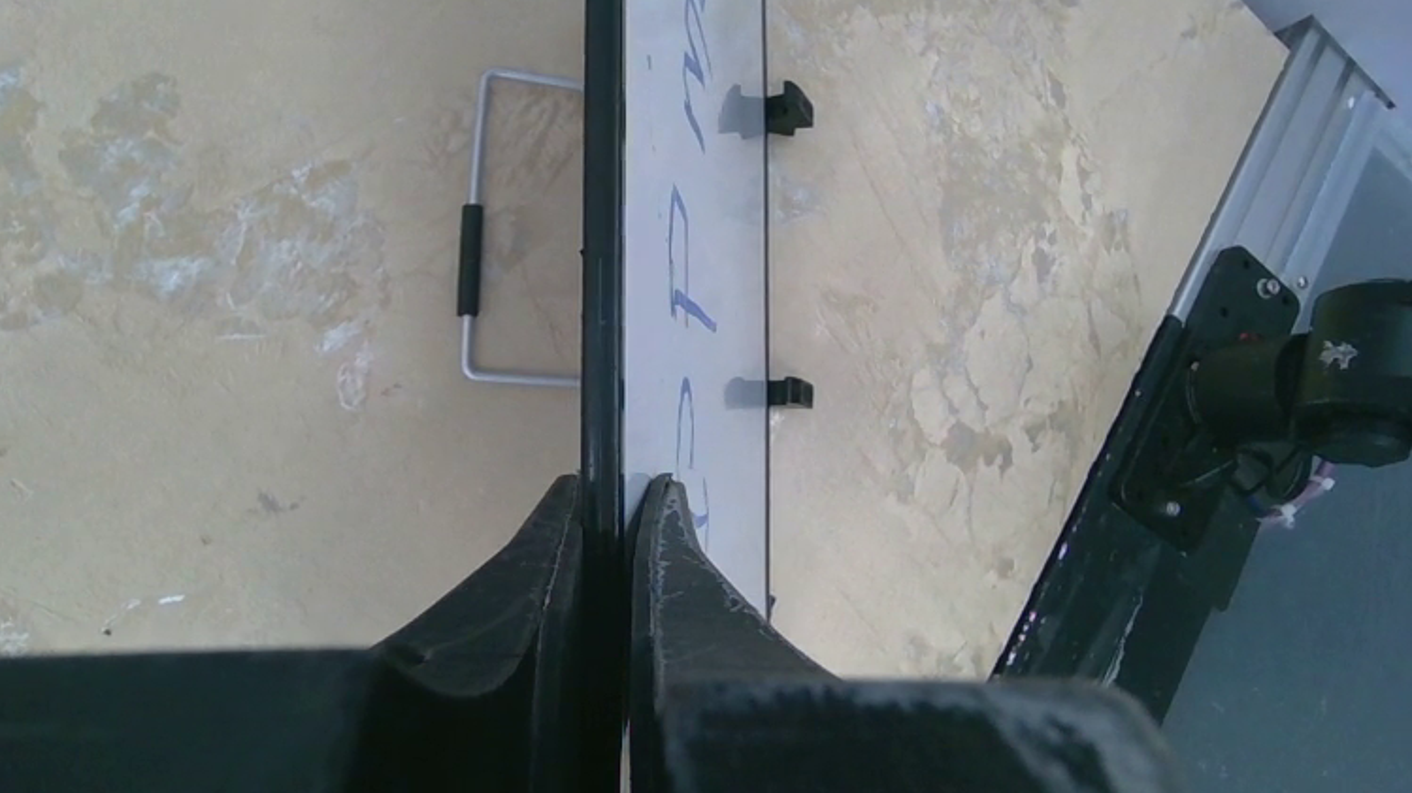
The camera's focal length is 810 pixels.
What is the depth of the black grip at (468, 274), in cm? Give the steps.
Physical size ≈ 5.3 cm
Endpoints: (467, 315), (472, 204)
Size in the image = √((472 - 467)² + (315 - 204)²) = 111 px
Depth = focal length · physical size / size in the image = 810 · 5.3 / 111 = 38.7 cm
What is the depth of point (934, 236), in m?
0.47
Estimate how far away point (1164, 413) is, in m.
0.50
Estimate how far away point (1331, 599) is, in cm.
53.0
